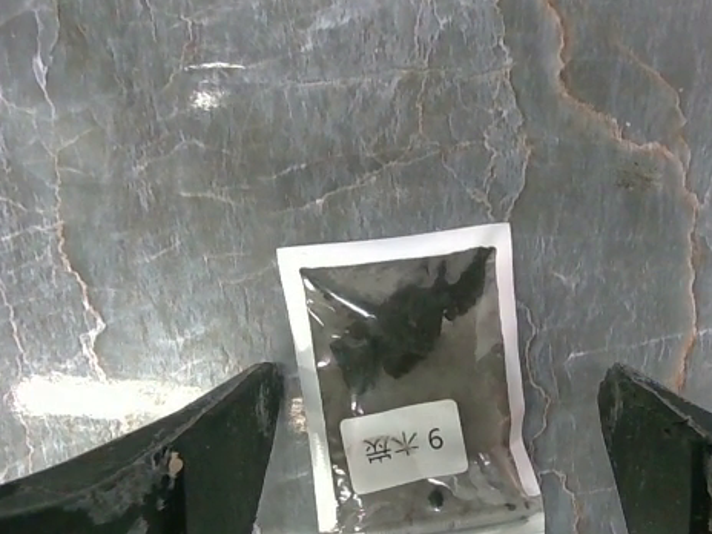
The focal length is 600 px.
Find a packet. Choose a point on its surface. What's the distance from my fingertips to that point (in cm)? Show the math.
Where the fingertips would meet: at (436, 377), depth ≈ 14.9 cm
Packet: at (428, 502), depth ≈ 16.1 cm
Ahead = object depth − fingertip depth = 16.1 − 14.9 = 1.2 cm
Right of the fingertips ≈ -0.2 cm
Down from the fingertips ≈ 3.5 cm
Straight-line distance = √(ahead² + right² + down²) = √(1.2² + (-0.2)² + 3.5²) = 3.7 cm
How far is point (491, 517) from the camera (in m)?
0.16
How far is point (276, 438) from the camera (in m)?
0.16
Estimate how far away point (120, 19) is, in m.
0.14
